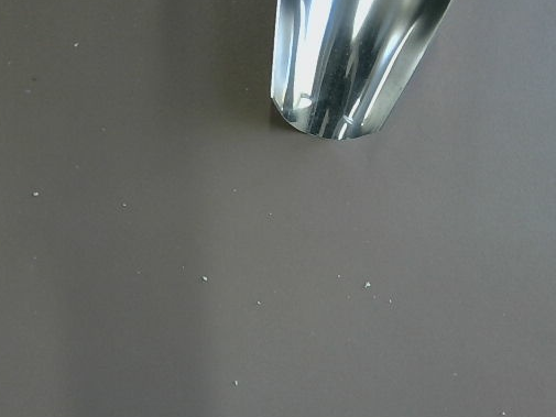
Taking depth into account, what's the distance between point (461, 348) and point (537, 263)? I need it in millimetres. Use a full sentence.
Point (537, 263) lies at a distance from point (461, 348) of about 71 mm.
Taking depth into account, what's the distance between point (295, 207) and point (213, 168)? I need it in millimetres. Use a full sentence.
Point (213, 168) lies at a distance from point (295, 207) of about 57 mm.
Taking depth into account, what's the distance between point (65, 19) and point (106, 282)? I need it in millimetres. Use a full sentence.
Point (106, 282) lies at a distance from point (65, 19) of about 165 mm.
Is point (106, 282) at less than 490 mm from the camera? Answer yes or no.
yes
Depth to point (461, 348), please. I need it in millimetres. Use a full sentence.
Measured from the camera, point (461, 348) is 327 mm away.
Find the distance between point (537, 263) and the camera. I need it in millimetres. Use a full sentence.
The camera is separated from point (537, 263) by 324 mm.
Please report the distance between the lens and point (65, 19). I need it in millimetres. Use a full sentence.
Point (65, 19) sits 305 mm from the camera.
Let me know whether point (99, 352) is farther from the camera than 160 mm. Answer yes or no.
yes
